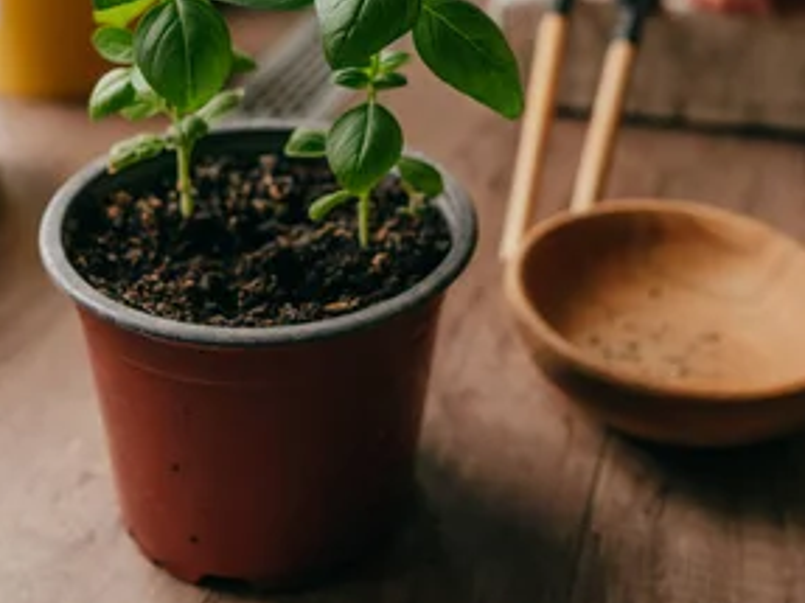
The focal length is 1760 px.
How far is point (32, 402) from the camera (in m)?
0.584
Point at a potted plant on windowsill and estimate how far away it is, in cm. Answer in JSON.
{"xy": [253, 220], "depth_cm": 53.5}
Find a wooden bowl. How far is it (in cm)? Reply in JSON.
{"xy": [685, 321], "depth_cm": 62.1}
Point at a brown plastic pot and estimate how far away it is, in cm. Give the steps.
Pixel: (259, 408)
Opposite edges: (40, 234), (394, 520)
Span in pixels = √((394 - 40)² + (520 - 234)²) = 455 px
Physical span ≈ 12.9 cm
Distance from the camera = focal length × physical span / span in pixels = 1760 × 12.9 / 455 = 49.9 cm
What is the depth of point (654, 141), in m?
0.773
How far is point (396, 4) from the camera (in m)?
0.453
